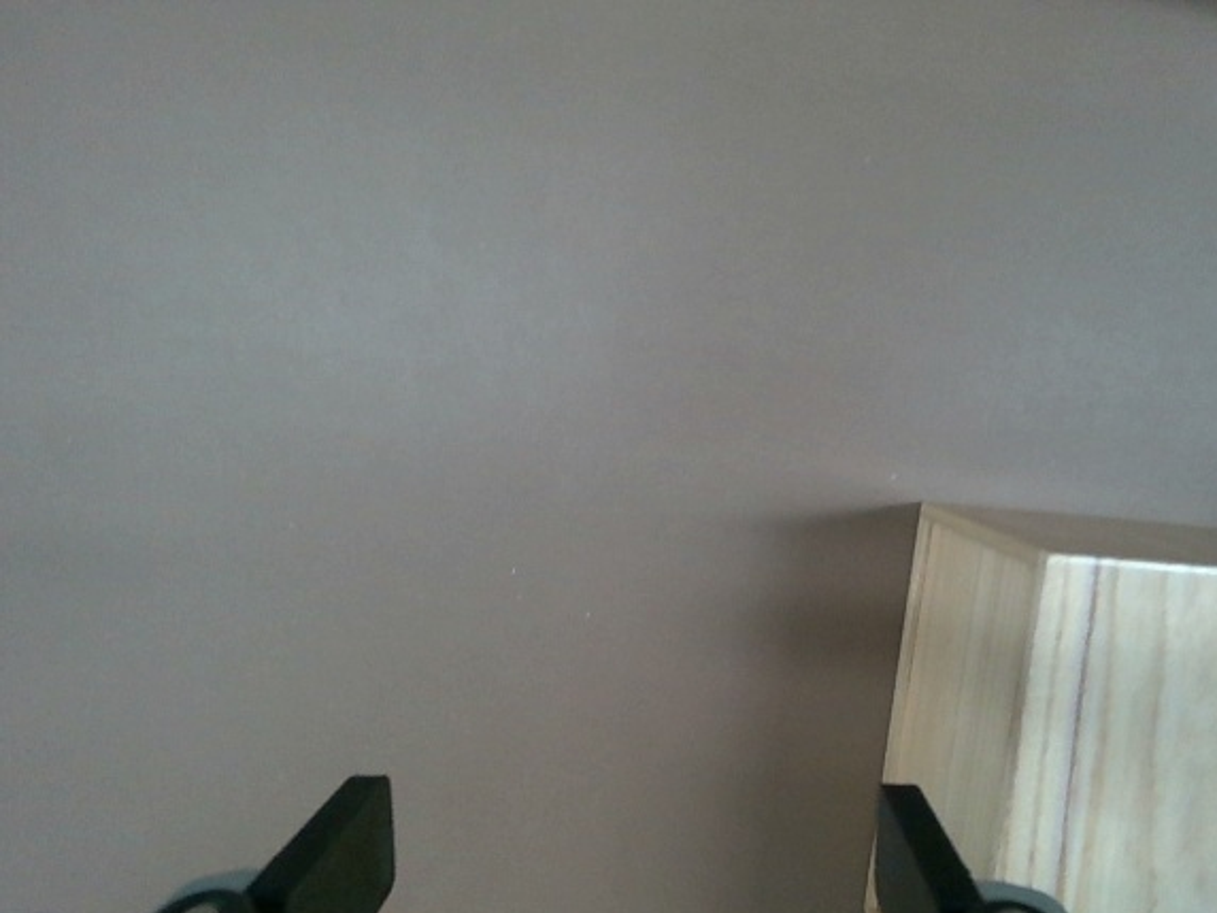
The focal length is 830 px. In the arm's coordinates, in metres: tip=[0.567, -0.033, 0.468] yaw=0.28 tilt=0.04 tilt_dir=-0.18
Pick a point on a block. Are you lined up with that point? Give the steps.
Block: pixel (1128, 722)
Where the gripper would land: (654, 537)
Error right in the picture ≈ 0.257 m
Error up in the picture ≈ -0.083 m
Picture right, in the arm's axes = (cos(yaw), sin(yaw)) = (cos(0.28), sin(0.28)) = (0.961, 0.276)
Picture up, in the arm's axes = (-sin(yaw), cos(yaw)) = (-0.276, 0.961)
Move = error right × picture right + error up × picture up = 0.257 × (0.961, 0.276) + (-0.083) × (-0.276, 0.961) = (0.270, -0.009) m
Target = tip + move = (0.567, -0.033) + (0.270, -0.009) = (0.837, -0.042) m
Length of the move = √(0.270² + (-0.009)²) = 0.270 m
Lined up (within 0.02 m)? 0.270 ≥ 0.02, so no
